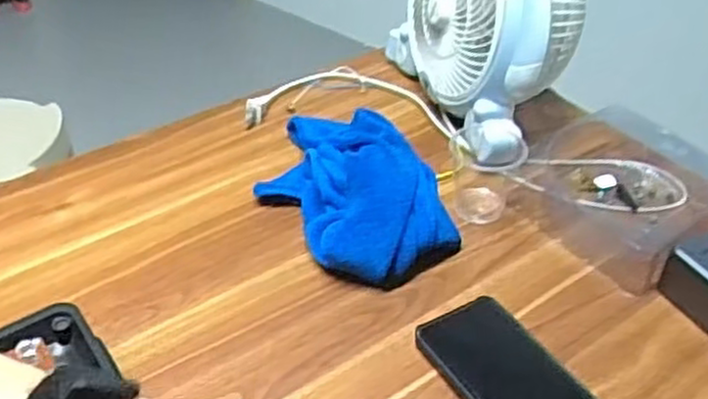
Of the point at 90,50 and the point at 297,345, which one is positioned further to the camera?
the point at 90,50

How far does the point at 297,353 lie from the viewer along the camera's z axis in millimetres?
587

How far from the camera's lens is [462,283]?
66.0 cm

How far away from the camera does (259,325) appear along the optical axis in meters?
0.607

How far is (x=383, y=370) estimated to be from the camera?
1.905ft

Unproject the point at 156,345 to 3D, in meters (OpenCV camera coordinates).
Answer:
(-0.153, 0.113, 0.583)

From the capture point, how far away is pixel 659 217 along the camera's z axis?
736 mm

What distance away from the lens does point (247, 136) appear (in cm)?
82.0

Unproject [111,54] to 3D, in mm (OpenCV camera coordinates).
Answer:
(-853, -509, 2646)

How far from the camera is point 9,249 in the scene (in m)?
0.678

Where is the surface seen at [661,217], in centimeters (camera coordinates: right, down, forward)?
(30.1, 1.7, 73.7)

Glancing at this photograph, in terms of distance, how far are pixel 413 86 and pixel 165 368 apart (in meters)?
0.479

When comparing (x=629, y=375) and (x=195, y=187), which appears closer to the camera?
(x=629, y=375)

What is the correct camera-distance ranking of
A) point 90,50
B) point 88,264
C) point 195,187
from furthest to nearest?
point 90,50 > point 195,187 > point 88,264

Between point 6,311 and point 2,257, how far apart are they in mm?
77

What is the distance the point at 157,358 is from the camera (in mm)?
573

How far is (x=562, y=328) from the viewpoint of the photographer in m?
0.625

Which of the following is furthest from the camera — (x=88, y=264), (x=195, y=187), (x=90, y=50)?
(x=90, y=50)

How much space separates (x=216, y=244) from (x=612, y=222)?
14.71 inches

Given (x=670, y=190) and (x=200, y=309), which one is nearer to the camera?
(x=200, y=309)

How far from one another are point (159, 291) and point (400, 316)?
0.202 m

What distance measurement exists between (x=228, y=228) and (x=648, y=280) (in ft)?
1.235

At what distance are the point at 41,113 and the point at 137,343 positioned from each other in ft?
2.894
